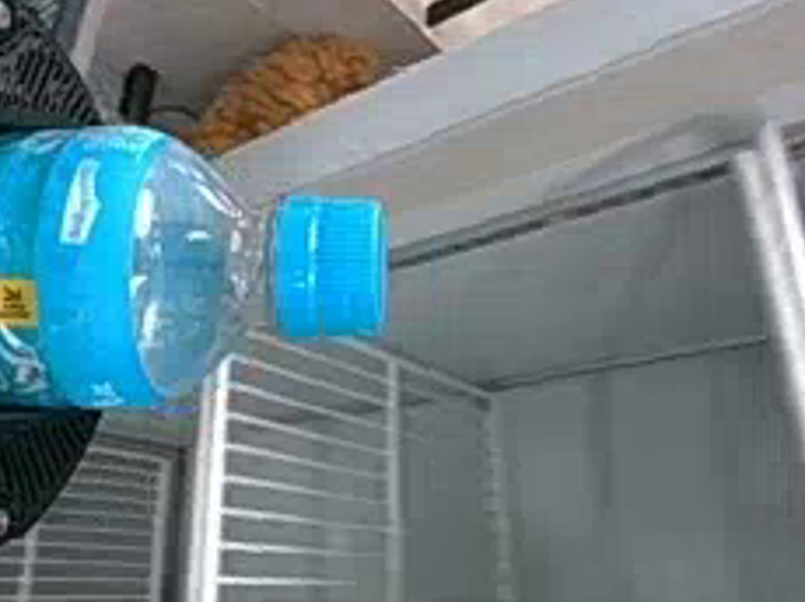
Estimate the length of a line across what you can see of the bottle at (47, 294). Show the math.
Real size ≈ 5.6 cm
Edge pixels: (42, 133), (52, 403)
Apparent size = √((52 - 42)² + (403 - 133)²) = 270 px
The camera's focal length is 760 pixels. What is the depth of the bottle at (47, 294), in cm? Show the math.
Depth = focal length × real size / apparent size = 760 × 5.6 / 270 = 15.8 cm
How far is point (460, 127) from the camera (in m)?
0.31
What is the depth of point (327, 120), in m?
0.35
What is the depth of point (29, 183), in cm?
15.0
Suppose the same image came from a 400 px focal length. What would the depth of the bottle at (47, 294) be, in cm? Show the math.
Depth = focal length × real size / apparent size = 400 × 5.6 / 270 = 8.3 cm
